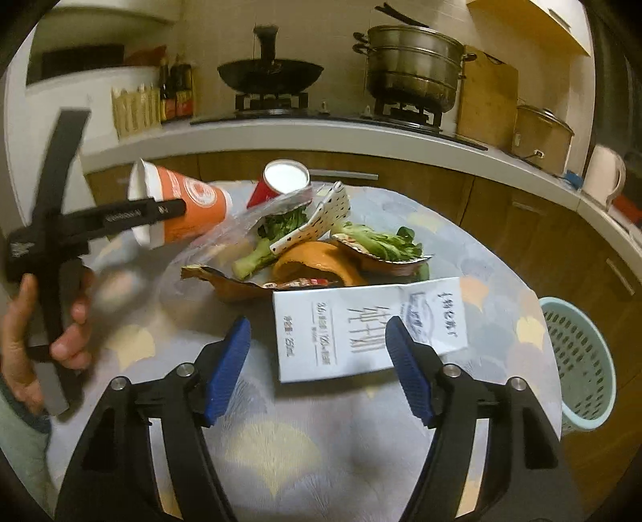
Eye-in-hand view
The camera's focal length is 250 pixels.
- how far is it the red cup at (277, 184) to the flat white carton at (353, 333)
(Unit: cm) Answer in a sentence.
- My estimate is 16.4cm.
- Tell me the distance from the viewpoint to the table at (361, 454). (Unit: cm) Answer in a sentence.
- Its depth is about 11.7cm.
- How far back is the orange peel at (317, 261) relative to the flat white carton at (353, 333), as seen by the camera in cm? Answer in a sentence.
- It's 4.5cm farther away.
- So how far is the table at (361, 454) from the orange peel at (317, 261) in cm? Tell me briefly.
- roughly 14.1cm
- Tell me how far into the scene the red cup at (277, 184) sits, measured from the camera. (Unit: cm) Tell me briefly.
- 23.6cm, roughly.
- Could you estimate how much farther the point at (151, 97) is from the camera than the point at (306, 466) in cm? Answer in a sentence.
- It's 41.9cm farther away.
